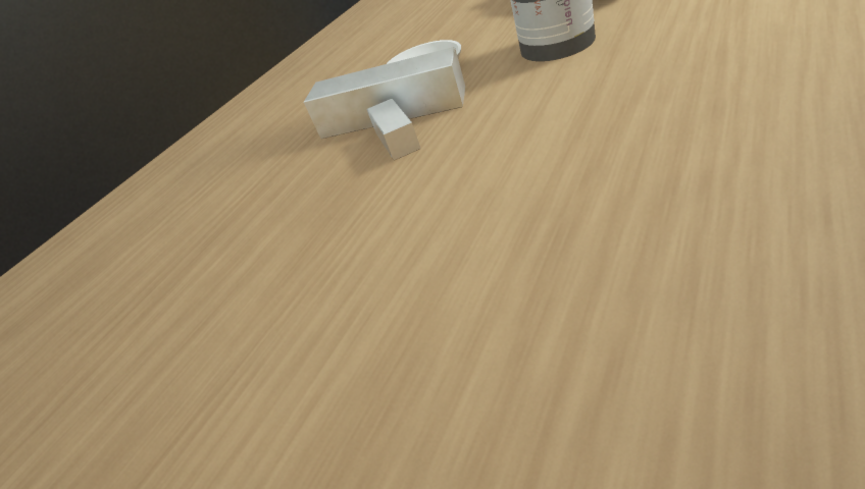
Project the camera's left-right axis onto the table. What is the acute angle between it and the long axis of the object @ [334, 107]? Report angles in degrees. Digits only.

6

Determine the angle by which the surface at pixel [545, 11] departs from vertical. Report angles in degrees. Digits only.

0

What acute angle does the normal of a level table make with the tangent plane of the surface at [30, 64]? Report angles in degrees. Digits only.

0

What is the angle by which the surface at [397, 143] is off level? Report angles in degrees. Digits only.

90

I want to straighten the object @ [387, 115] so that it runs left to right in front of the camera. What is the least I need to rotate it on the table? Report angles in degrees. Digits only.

71

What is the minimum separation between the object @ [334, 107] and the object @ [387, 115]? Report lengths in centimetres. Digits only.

0.5

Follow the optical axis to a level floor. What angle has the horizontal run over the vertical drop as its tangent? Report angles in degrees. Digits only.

53

